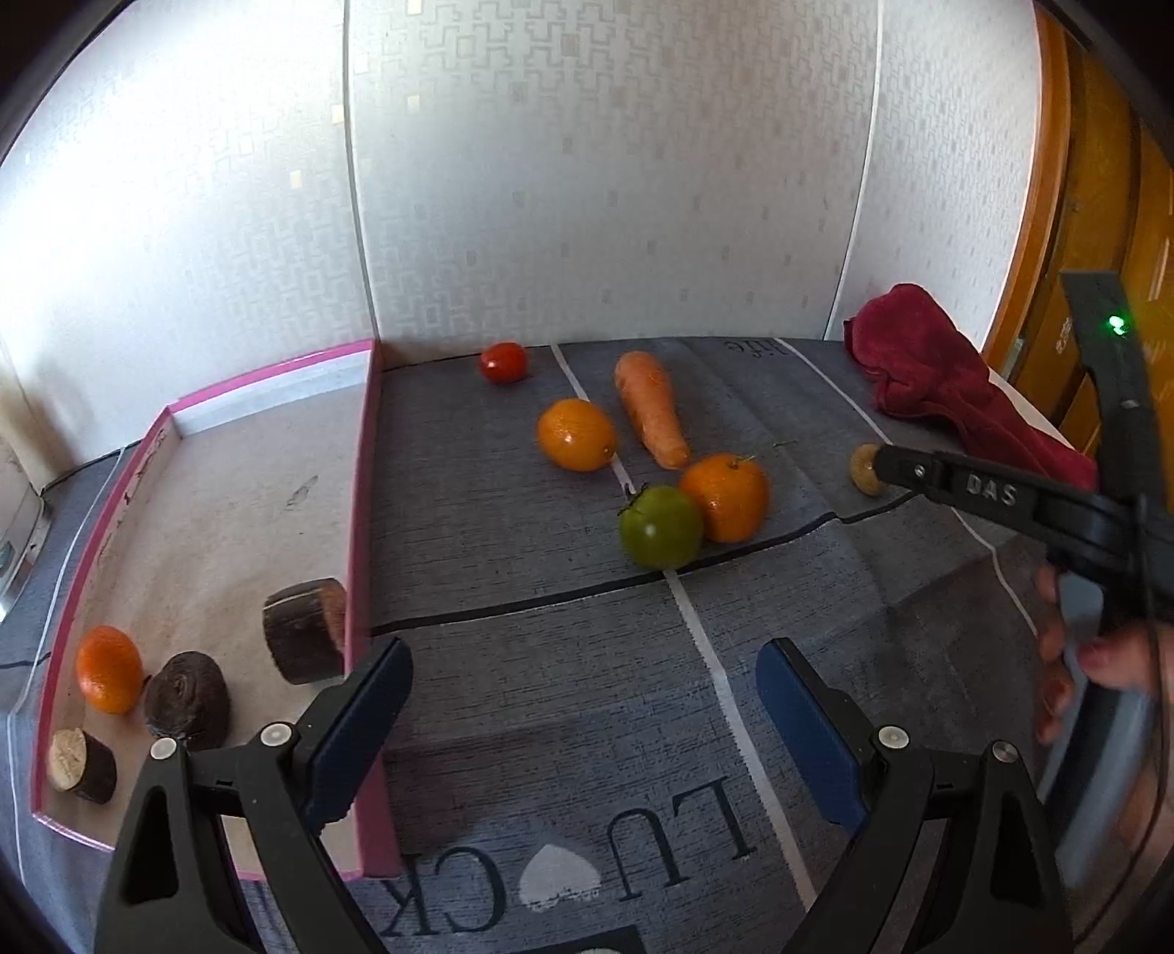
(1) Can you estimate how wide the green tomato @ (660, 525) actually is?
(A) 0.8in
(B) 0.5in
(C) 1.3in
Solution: C
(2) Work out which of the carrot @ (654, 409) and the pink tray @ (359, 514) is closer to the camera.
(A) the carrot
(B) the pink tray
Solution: B
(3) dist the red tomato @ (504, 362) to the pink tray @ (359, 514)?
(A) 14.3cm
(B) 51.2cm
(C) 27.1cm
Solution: A
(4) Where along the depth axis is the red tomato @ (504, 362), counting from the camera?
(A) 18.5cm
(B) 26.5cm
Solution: B
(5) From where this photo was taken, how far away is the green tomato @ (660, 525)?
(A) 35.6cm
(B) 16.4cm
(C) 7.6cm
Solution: B
